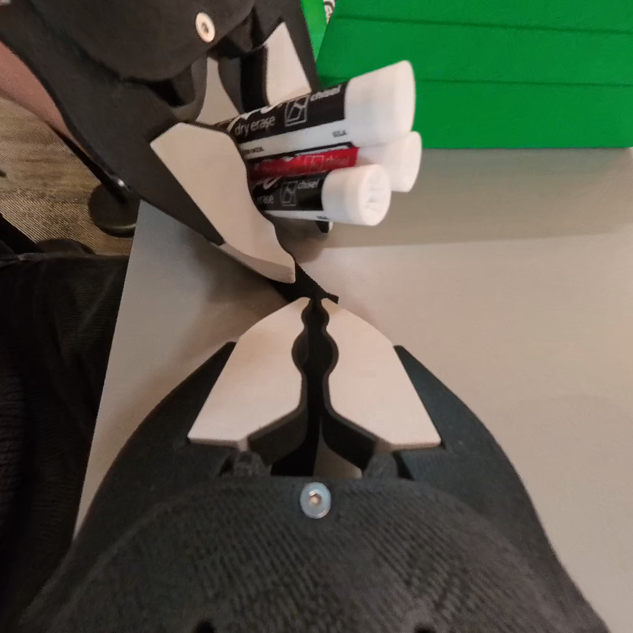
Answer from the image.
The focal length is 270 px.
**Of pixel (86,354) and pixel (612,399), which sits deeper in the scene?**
pixel (86,354)

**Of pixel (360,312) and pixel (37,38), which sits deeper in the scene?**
pixel (360,312)

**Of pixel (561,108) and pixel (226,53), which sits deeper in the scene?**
pixel (561,108)

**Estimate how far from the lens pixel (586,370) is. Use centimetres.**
around 16.7 cm

